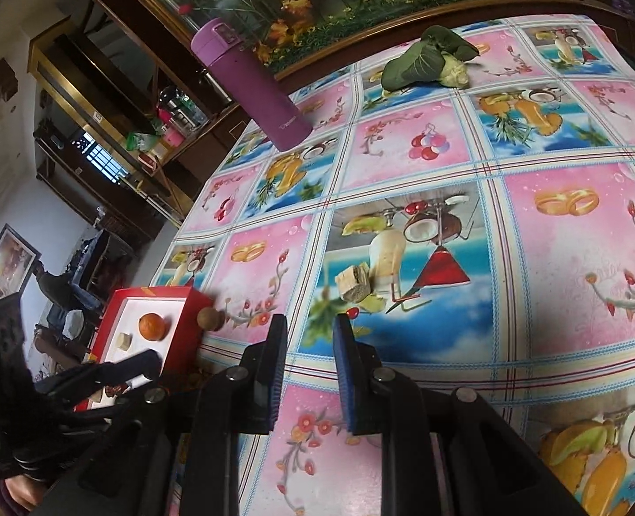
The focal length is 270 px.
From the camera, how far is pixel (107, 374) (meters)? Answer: 0.150 meters
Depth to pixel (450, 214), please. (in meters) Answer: 0.169 meters
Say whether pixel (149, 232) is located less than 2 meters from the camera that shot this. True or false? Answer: False
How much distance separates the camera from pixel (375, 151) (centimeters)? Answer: 25.7 centimeters
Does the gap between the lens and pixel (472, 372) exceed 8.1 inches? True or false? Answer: False
